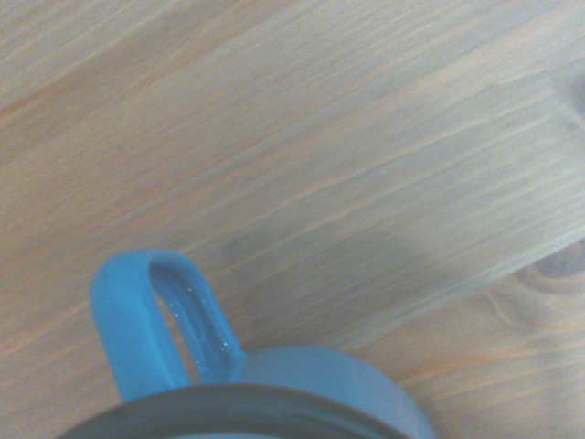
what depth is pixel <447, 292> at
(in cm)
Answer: That's 14.6 centimeters.
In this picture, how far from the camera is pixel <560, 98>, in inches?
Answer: Maybe 5.7 inches.
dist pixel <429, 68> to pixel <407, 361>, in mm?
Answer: 78 millimeters
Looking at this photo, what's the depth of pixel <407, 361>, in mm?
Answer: It's 147 millimeters away.
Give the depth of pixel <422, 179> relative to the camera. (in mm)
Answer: The camera is 148 millimeters from pixel <422, 179>.
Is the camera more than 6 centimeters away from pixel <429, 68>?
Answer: Yes.
